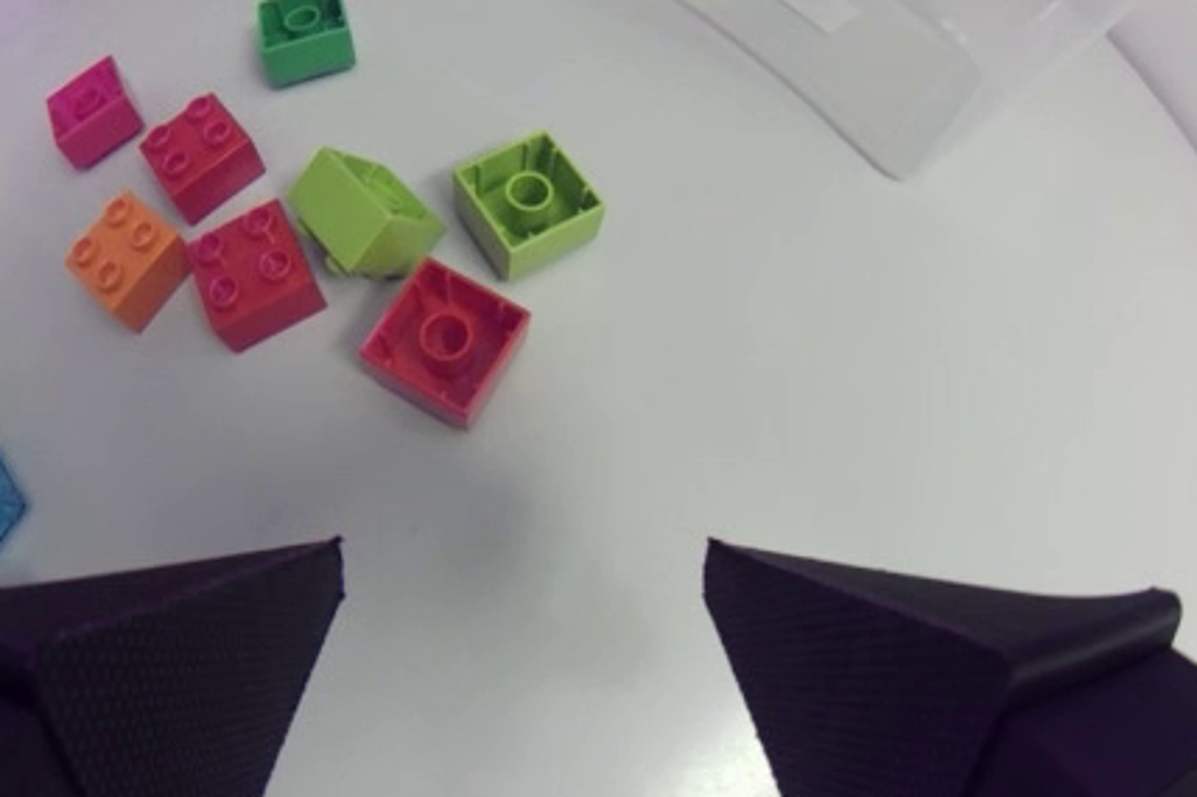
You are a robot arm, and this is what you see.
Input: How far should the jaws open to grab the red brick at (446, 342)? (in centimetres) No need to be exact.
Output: roughly 3cm
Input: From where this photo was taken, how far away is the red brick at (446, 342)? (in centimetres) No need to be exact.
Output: roughly 17cm
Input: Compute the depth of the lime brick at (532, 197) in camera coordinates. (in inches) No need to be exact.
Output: roughly 7in
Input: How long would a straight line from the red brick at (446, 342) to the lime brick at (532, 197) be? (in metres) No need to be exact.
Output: roughly 0.05m
